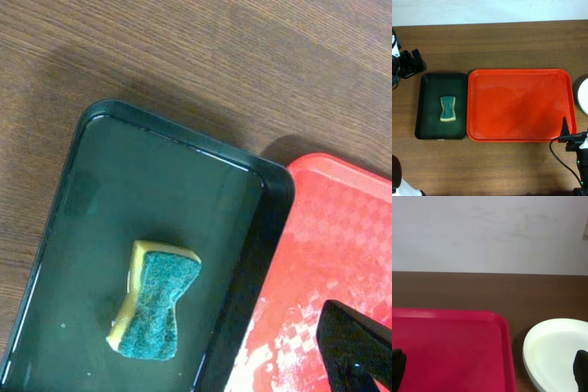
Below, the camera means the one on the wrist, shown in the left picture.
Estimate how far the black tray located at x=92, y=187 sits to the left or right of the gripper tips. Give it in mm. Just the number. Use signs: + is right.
-44
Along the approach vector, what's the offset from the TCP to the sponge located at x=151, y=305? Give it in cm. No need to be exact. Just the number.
15
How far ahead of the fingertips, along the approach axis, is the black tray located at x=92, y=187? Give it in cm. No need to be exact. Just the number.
19
